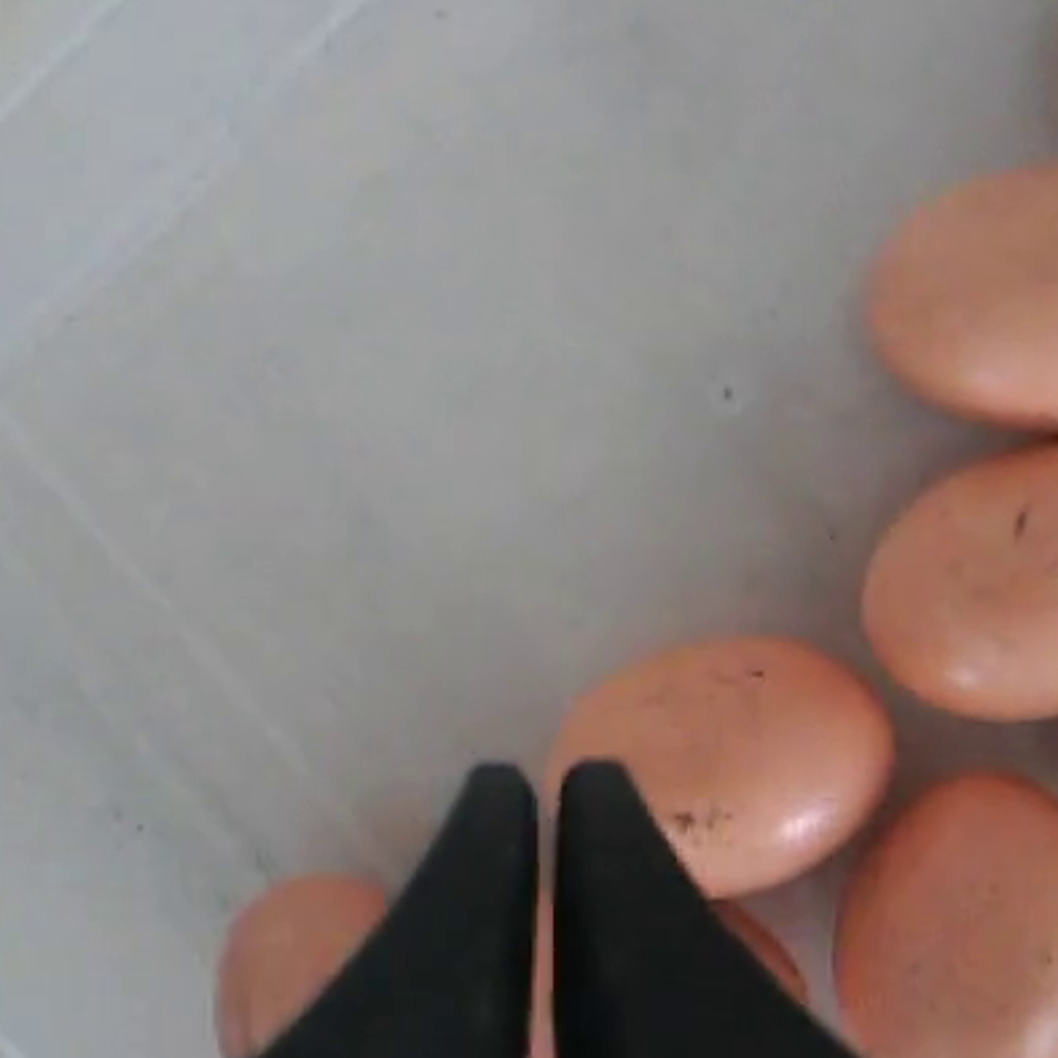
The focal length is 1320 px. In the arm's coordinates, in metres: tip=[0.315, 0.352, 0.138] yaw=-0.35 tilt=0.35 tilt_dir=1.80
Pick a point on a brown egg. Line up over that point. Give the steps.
Brown egg: at (976, 930)
Where the gripper would land: (664, 663)
Gap right in the image ~ 0.050 m
Gap up in the image ~ -0.037 m
Image right, in the arm's axes = (cos(yaw), sin(yaw)) = (cos(-0.35), sin(-0.35)) = (0.939, -0.343)
Image up, in the arm's axes = (-sin(yaw), cos(yaw)) = (0.343, 0.939)
Move = gap right * image right + gap up * image up = 0.050 * (0.939, -0.343) + (-0.037) * (0.343, 0.939) = (0.034, -0.052) m
Goal = tip + move = (0.315, 0.352) + (0.034, -0.052) = (0.349, 0.300) m
Distance to move = sqrt(0.034**2 + (-0.052)**2) = 0.062 m
Lined up already (within 0.02 m)? 0.062 >= 0.02, so no
